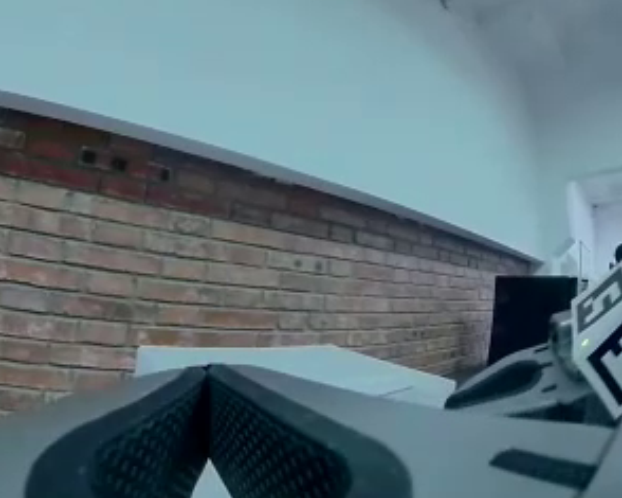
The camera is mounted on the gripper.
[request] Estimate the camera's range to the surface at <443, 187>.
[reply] It's roughly 146.5 cm from the lens.
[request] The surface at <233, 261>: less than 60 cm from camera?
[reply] nope
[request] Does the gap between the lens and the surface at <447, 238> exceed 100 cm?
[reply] yep
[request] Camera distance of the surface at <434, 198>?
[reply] Roughly 140.1 cm from the viewpoint.
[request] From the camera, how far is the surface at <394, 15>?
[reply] Its depth is about 135.6 cm.
